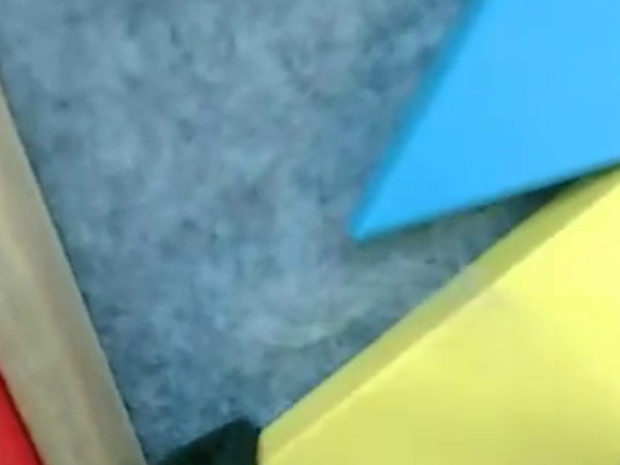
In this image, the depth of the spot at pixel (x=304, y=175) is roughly 9.8 cm.
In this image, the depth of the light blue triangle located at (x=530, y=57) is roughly 8.4 cm.
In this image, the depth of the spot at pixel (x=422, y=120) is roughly 8.6 cm.
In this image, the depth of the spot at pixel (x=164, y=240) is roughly 10.1 cm.
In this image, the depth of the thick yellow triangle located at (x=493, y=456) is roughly 10.3 cm.
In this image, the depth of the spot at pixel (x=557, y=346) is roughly 9.7 cm.
